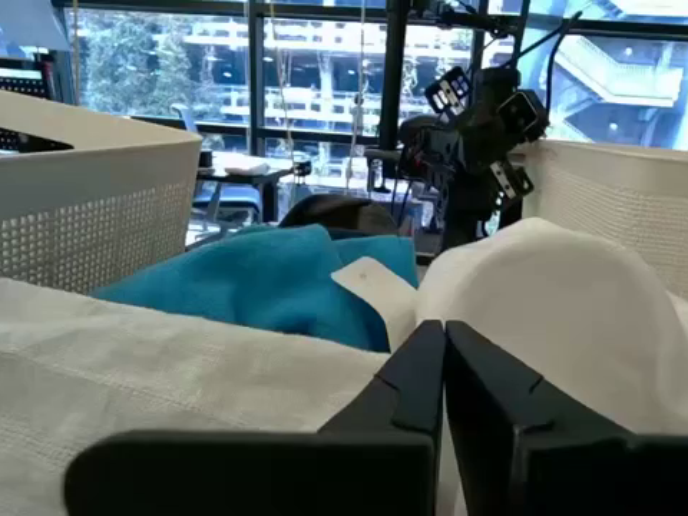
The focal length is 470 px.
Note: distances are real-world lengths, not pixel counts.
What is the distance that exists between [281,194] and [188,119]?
91.3cm

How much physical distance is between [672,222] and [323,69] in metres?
3.053

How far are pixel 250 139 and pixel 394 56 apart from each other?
2.281m

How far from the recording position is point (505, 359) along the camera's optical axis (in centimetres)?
7.9

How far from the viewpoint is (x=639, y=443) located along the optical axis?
3.3 centimetres

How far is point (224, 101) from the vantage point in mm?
3234

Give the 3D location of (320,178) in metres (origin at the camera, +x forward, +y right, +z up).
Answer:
(3.251, -0.156, 0.549)

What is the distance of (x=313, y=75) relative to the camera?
3100 millimetres

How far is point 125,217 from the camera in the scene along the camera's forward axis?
267 millimetres

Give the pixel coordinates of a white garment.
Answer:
[215, 387]

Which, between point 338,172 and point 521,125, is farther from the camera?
point 338,172

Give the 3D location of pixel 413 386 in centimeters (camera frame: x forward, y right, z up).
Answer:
(7.0, 1.1, -2.0)

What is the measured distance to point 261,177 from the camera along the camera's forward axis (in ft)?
8.023

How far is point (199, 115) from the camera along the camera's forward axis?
3.277 m

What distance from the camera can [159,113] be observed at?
330.9cm

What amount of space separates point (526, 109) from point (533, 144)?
43 mm

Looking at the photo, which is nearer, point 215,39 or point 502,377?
point 502,377

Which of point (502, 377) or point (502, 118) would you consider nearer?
point (502, 377)
